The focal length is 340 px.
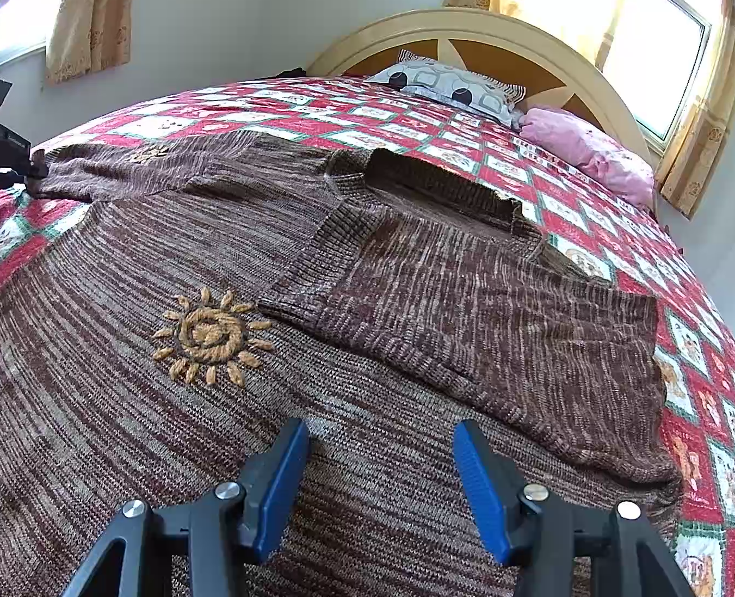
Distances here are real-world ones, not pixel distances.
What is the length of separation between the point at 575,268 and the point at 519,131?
1.110 metres

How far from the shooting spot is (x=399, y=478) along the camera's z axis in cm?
10.1

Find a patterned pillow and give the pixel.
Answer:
(446,84)

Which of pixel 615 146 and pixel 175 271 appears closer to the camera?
pixel 175 271

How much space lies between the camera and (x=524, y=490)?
0.062 meters

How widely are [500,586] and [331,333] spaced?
0.121 metres

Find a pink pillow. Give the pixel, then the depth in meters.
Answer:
(588, 149), 0.923 meters

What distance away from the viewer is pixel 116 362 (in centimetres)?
11.1

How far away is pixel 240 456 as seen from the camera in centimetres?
9.8

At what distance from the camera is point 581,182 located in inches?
28.92

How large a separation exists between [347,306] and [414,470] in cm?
8.0

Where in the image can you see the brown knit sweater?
(321,346)

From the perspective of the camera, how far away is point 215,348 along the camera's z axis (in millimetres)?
129

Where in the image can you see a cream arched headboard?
[485, 30]

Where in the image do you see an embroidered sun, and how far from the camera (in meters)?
(209, 334), 0.134 meters

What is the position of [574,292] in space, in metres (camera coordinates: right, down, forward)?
(0.158, -0.009, 0.221)

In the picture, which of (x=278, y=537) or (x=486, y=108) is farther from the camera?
(x=486, y=108)

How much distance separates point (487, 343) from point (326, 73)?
1.863 metres

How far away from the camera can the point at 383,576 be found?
7.4 centimetres

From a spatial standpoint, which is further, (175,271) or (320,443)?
(175,271)

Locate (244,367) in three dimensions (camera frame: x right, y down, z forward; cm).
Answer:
(-5.0, 2.7, 12.6)

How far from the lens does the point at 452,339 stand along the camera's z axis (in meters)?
0.151
